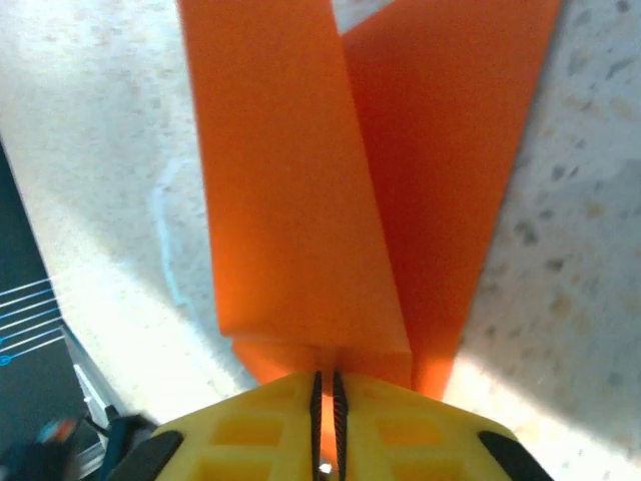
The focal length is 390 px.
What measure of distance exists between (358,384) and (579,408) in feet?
0.149

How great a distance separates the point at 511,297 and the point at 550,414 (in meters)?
0.027

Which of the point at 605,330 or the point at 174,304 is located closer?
the point at 605,330

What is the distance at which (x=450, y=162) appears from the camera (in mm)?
81

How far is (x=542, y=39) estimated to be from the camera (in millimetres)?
64

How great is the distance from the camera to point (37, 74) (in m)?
0.283

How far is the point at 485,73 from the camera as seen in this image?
7.1cm

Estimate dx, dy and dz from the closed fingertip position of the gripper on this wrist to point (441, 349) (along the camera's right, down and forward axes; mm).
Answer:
(28, -8, 5)

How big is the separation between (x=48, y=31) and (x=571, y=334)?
30.5 cm

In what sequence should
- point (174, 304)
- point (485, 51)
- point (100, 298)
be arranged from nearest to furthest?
point (485, 51) → point (174, 304) → point (100, 298)

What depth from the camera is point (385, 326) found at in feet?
0.303

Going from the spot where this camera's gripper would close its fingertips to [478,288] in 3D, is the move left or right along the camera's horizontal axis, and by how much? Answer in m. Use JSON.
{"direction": "right", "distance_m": 0.033}

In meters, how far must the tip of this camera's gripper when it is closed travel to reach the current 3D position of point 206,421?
0.035

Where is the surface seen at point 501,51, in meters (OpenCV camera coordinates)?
(0.032, -0.034, 0.068)

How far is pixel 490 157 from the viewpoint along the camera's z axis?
7.5 cm

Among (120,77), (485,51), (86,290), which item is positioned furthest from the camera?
(86,290)

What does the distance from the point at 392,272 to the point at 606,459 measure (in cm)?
5.8

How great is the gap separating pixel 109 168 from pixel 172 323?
0.332 feet

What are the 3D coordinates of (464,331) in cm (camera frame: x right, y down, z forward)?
(3.4, 2.1, 9.3)

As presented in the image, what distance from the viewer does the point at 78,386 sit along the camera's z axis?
71.8 cm

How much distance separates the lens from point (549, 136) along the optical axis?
2.67 inches

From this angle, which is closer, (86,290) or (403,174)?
(403,174)

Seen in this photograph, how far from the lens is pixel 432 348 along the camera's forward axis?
99 mm

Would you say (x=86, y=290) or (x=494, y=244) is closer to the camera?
(x=494, y=244)

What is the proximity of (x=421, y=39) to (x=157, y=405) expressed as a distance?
359mm

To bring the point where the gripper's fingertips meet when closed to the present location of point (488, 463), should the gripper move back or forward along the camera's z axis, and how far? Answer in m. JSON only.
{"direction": "back", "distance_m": 0.040}

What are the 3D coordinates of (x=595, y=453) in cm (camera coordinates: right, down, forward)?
(5.6, 4.3, 8.0)
